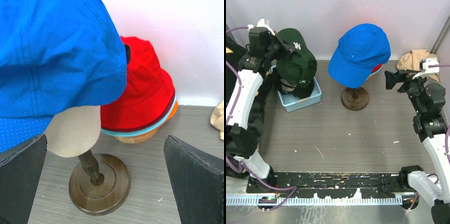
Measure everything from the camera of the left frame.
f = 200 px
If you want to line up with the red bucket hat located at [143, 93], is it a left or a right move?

right

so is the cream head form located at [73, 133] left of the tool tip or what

Yes.

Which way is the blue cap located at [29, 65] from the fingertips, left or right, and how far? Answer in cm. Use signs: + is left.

6.3

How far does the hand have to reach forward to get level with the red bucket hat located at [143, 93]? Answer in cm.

23.1

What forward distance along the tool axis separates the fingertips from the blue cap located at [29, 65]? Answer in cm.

5.8

